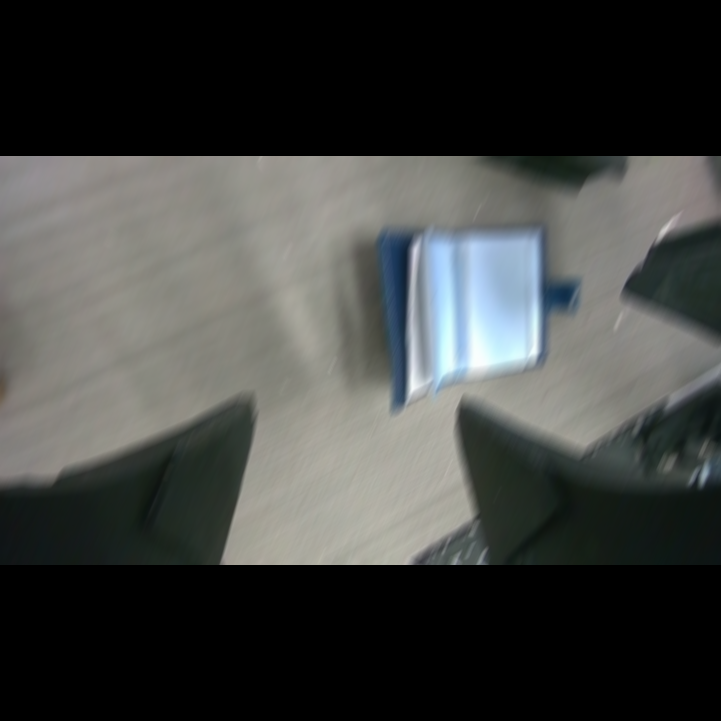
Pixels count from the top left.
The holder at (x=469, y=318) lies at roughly 25.9 cm from the camera.
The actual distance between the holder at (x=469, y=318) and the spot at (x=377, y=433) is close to 10.5 cm.
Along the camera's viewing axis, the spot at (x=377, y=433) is 26.6 cm out.
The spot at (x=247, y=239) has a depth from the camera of 22.2 cm.
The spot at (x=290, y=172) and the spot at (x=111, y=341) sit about 14.5 cm from each other.
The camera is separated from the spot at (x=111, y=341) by 21.0 cm.
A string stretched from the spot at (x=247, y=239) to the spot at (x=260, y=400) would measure 10.1 cm.
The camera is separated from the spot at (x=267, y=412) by 24.1 cm.
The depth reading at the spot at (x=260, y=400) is 23.9 cm.
